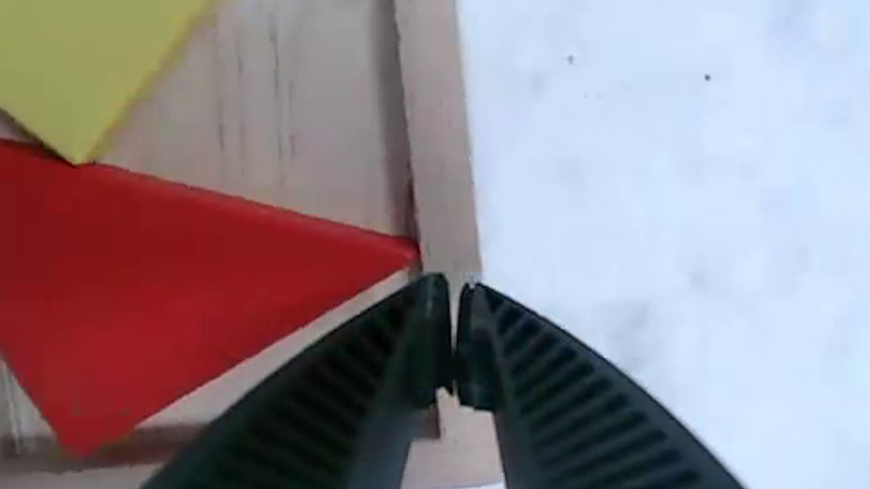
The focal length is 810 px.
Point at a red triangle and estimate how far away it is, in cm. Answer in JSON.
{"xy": [121, 284], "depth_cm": 14.4}
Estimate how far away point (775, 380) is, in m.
0.160
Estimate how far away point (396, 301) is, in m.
0.123
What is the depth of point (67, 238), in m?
0.143
